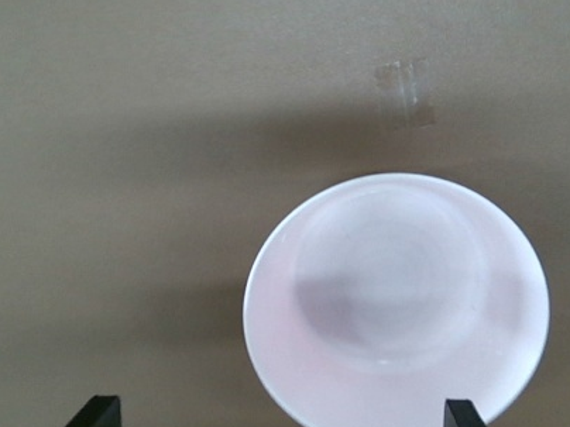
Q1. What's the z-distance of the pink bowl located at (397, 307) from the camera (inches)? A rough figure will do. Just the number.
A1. 10

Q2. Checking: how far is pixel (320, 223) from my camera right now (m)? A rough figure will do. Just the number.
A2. 0.25

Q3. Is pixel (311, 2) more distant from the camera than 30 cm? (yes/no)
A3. no

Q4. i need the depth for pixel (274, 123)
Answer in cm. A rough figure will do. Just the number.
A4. 25

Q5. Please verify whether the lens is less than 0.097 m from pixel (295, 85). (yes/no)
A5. no

